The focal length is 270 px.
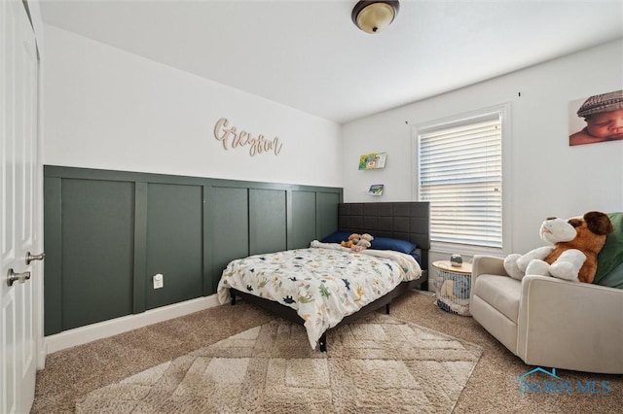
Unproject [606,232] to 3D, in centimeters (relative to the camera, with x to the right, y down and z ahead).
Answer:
(205, 18, 185)

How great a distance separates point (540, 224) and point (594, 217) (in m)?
0.90

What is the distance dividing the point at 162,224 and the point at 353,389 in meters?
2.19

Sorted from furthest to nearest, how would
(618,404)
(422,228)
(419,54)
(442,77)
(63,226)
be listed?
1. (422,228)
2. (442,77)
3. (419,54)
4. (63,226)
5. (618,404)

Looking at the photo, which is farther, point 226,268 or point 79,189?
point 226,268

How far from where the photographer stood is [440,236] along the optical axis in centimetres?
350

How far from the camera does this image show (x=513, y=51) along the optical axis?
8.14ft

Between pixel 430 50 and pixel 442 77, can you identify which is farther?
pixel 442 77

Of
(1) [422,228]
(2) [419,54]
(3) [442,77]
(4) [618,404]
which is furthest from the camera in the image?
(1) [422,228]

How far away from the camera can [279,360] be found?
6.28 feet

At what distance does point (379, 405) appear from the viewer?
1479 millimetres

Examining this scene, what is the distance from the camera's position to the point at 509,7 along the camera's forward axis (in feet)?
6.30

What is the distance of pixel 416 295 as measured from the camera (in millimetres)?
3270

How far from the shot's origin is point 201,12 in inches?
77.2

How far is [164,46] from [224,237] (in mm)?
1930

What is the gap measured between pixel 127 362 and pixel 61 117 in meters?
1.95

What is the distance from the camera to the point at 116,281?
2346 millimetres

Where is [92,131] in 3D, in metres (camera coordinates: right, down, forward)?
(-1.84, -0.63, 2.25)

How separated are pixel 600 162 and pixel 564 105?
629 mm

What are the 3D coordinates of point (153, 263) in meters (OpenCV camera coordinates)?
(-1.51, 0.54, 2.56)

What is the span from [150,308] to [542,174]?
407 cm

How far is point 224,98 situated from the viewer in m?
3.09

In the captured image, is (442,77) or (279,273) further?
(442,77)
